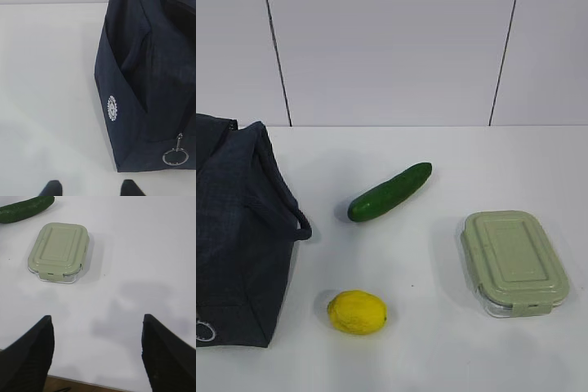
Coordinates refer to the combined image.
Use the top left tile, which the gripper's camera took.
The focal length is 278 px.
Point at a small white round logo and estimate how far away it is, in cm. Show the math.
Pixel: (111, 107)
Endpoints: (109, 96), (114, 121)
Span in the image = sqrt((114 - 109)^2 + (121 - 96)^2) = 25 px
Actual span ≈ 3.4 cm
Depth = focal length * actual span / span in the image = 278 * 3.4 / 25 = 37.8 cm
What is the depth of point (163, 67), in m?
0.257
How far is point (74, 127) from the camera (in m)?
0.418
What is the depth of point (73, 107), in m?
0.442
